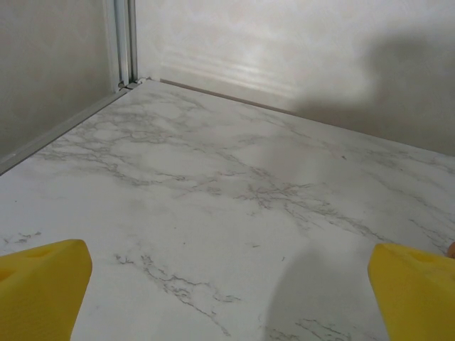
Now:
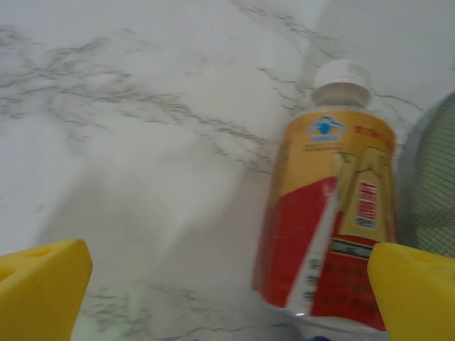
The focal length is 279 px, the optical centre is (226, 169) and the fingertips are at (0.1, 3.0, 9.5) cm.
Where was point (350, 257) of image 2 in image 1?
out of view
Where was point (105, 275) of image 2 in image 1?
[331, 315]
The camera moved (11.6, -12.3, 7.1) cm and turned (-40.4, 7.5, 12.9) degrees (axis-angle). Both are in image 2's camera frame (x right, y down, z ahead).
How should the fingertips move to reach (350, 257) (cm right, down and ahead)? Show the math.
Same point in image 1: out of view, so can't triangulate
Depth ≈ 11.1 cm
Right of the camera = (x - centre x) * depth / focal length = (350 - 226) * 11.1 / 279 = 4.9 cm
Down from the camera = (y - centre y) * depth / focal length = (257 - 169) * 11.1 / 279 = 3.5 cm
From the fingertips = (right, down, depth) - fingertips = (4.9, 3.5, 11.1) - (0.1, 3.0, 9.5) = (4.8, 0.5, 1.6) cm
If I closed now, would that point be between the fingertips? maybe
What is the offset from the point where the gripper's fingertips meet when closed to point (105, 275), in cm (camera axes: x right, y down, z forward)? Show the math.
Same point in image 1: (331, 315)
Lens distortion: small
Corrected for the turn = (331, 315) rotated by (40.4, -7.5, -12.9) degrees = (290, 85)
Shift in y = 85 - 275 = -190 px
Pixels from centre = 85 - 169 = -84 px
Depth = (focal length * move down - pixels from centre * move ahead) / shift = (279 * (-12.3) - (-84) * 7.1) / (-190) = (-3431.7 - (-596.4)) / (-190) = -2835.3 / (-190) = 14.9 cm
Right of the camera = (x - centre x) * depth / focal length = (105 - 226) * 14.9 / 279 = -6.5 cm
Down from the camera = (y - centre y) * depth / focal length = (275 - 169) * 14.9 / 279 = 5.7 cm
From the fingertips = (right, down, depth) - fingertips = (-6.5, 5.7, 14.9) - (0.1, 3.0, 9.5) = (-6.6, 2.7, 5.4) cm
If I closed now, would that point be between the fingertips? no
